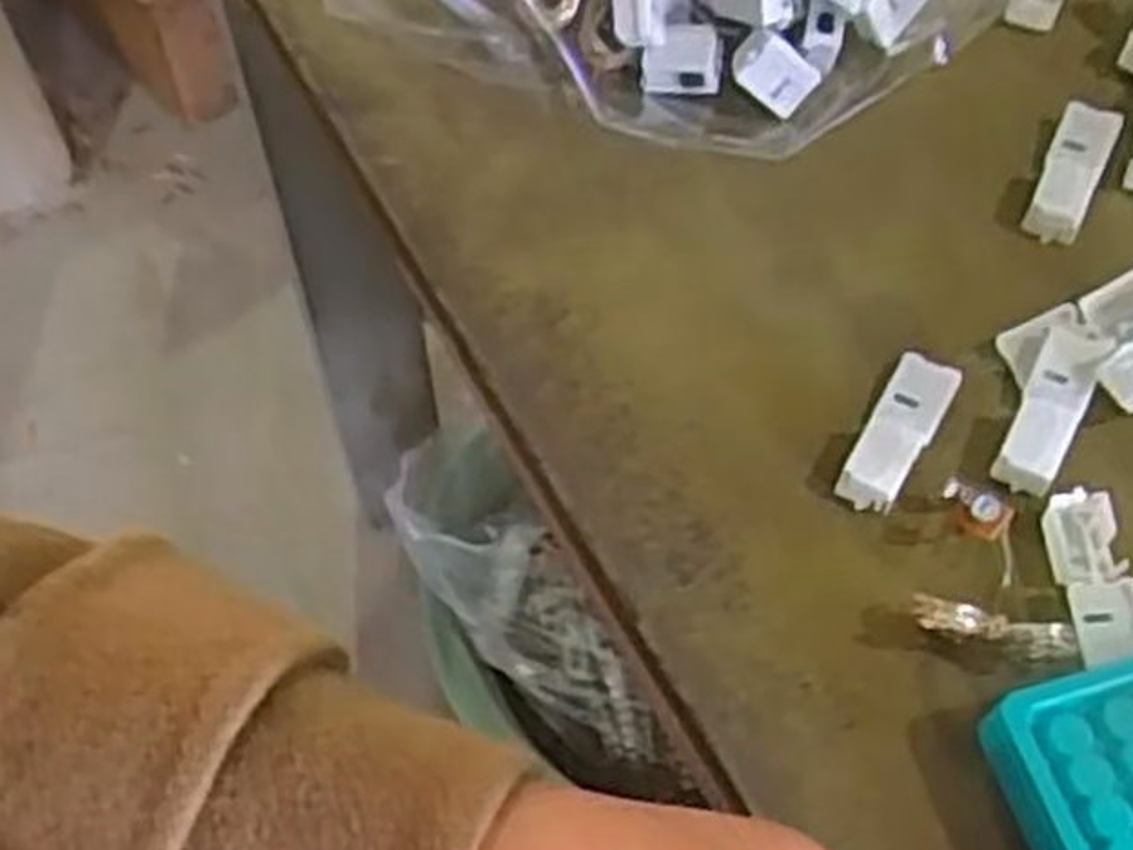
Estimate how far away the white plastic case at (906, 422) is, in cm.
40.7
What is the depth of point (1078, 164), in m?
0.446
